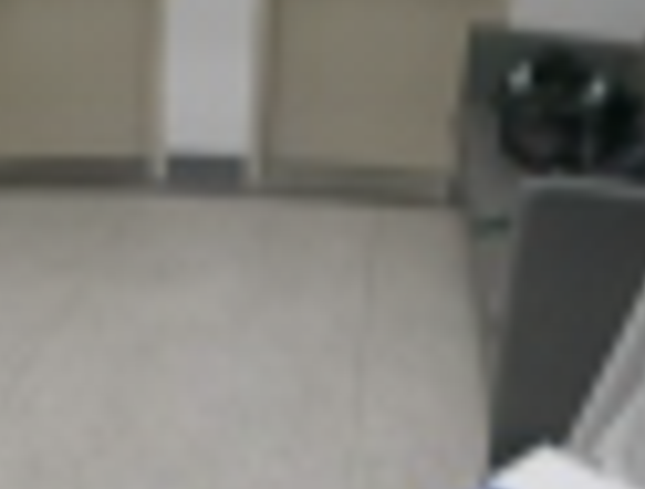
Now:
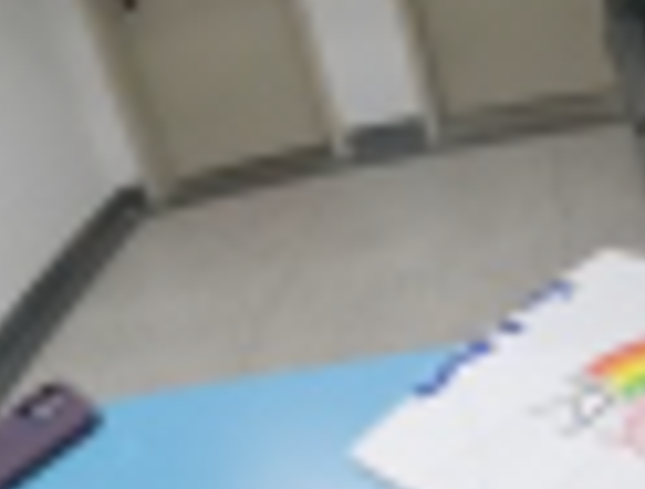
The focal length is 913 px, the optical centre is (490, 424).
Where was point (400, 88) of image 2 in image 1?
[233, 121]
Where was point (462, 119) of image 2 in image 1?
[286, 168]
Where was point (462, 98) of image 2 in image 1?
[291, 146]
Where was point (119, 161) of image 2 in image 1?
out of view
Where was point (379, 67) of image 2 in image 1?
[219, 94]
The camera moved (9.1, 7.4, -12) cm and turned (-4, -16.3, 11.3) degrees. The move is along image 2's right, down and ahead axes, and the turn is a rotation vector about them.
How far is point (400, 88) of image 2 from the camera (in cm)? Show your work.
Same point in image 1: (233, 121)
Lens distortion: too large to triangulate
Estimated depth ≈ 339.1 cm
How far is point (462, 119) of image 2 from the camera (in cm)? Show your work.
Same point in image 1: (286, 168)
Lens distortion: too large to triangulate
Estimated depth ≈ 345.8 cm
